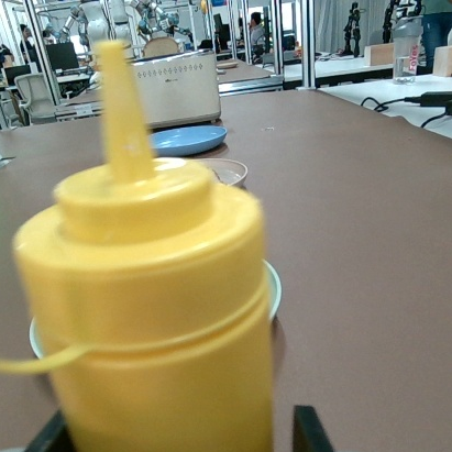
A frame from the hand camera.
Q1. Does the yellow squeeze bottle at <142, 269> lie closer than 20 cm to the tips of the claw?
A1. Yes

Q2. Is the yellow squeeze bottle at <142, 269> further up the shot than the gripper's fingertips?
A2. Yes

